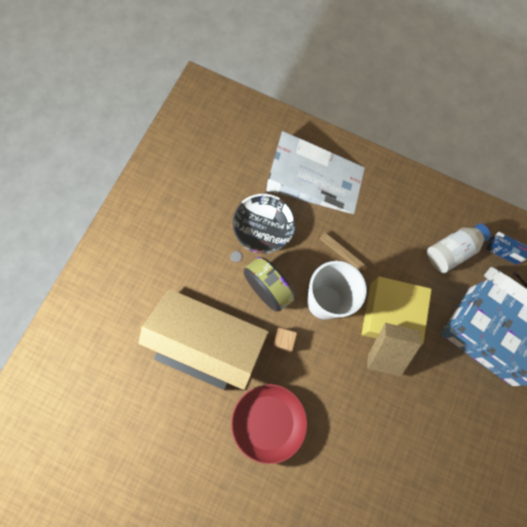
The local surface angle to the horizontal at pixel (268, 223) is 0°.
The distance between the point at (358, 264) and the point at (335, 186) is 139 mm.
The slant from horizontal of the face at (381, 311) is 0°.
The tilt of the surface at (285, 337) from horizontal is 0°.
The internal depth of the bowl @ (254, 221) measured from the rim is 28 mm.
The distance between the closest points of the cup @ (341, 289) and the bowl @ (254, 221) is 75 mm.
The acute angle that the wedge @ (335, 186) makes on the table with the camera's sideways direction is 15°.
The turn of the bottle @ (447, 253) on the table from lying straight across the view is 31°.
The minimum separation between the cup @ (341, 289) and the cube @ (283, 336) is 42 mm.
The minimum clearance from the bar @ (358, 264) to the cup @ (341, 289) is 48 mm.
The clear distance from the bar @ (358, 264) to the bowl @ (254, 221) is 49 mm.
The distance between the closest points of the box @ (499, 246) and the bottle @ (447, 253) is 9 mm.
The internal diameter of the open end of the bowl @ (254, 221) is 94 mm.
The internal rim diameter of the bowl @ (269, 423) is 105 mm.
